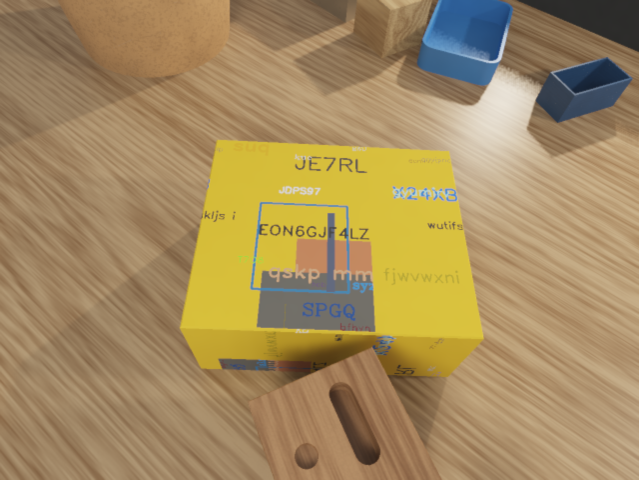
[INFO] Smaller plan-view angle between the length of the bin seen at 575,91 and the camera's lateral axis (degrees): 23
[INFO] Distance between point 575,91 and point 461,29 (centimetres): 13.2
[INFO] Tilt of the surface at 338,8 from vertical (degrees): 0
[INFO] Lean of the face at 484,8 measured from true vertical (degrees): 0
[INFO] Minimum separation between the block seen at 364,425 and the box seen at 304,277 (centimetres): 1.1
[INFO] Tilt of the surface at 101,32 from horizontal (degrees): 85
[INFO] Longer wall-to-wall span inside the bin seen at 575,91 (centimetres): 6.3
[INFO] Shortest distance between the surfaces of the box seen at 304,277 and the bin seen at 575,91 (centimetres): 16.9
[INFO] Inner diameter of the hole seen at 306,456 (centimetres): 1.0
